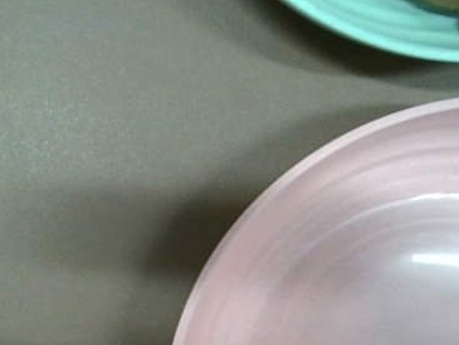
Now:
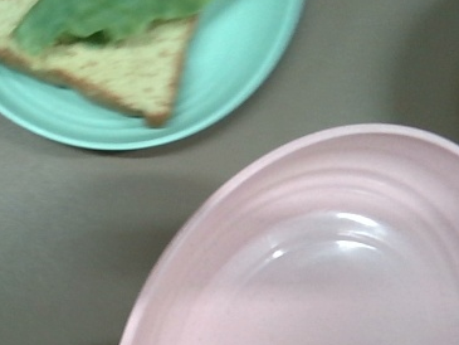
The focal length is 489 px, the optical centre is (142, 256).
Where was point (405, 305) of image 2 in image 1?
out of view
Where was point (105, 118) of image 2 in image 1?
[388, 9]
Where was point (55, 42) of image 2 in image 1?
out of view
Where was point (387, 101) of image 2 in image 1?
out of view
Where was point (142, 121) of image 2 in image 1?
[456, 23]
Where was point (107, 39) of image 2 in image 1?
out of view
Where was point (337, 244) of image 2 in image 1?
out of view
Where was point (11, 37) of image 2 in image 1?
out of view
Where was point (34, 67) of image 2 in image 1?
out of view
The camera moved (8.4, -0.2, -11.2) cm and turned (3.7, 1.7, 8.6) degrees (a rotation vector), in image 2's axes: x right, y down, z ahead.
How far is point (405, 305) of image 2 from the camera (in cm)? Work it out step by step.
In image 1: out of view, so can't triangulate
Estimated depth ≈ 20.4 cm
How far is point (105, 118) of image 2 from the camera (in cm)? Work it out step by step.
In image 1: (388, 9)
Lens distortion: small
Corrected for the turn = (388, 9) rotated by (-3.7, -1.7, -8.6) degrees = (327, 19)
Parallax in x = 327 - 105 = 222 px
Pixels from centre = 327 - 142 = 185 px
Depth = (focal length · move right - pixels from centre · move ahead) / parallax = (489 · 8.4 - 185 · (-11.2)) / 222 = (4107.6 - (-2072)) / 222 = 6179.6 / 222 = 27.8 cm
